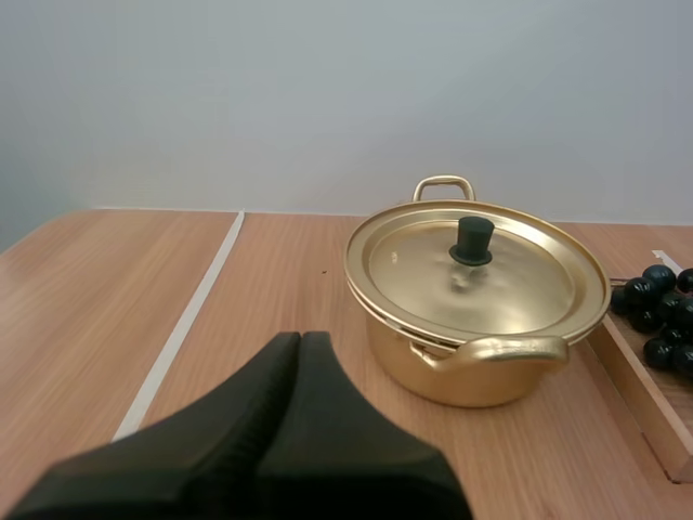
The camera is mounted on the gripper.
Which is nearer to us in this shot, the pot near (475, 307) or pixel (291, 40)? the pot near (475, 307)
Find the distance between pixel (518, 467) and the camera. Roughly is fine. 24 centimetres
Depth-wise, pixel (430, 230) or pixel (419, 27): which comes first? pixel (430, 230)
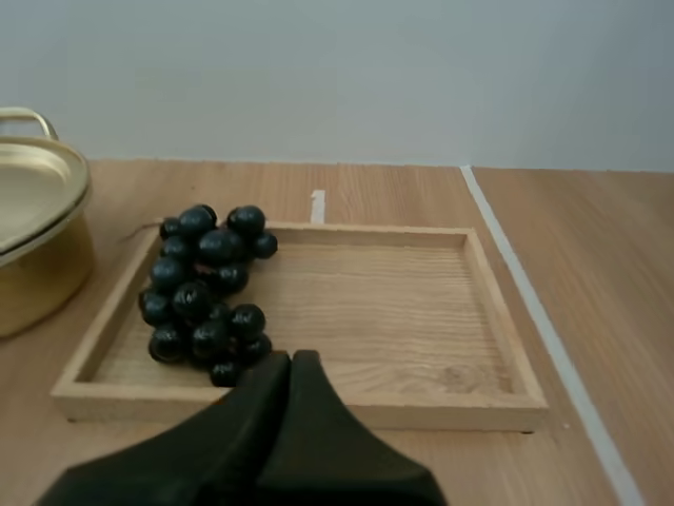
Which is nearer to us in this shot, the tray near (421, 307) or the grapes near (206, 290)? the grapes
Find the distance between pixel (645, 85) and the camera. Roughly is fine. 41 centimetres
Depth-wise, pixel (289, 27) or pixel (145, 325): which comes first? pixel (145, 325)
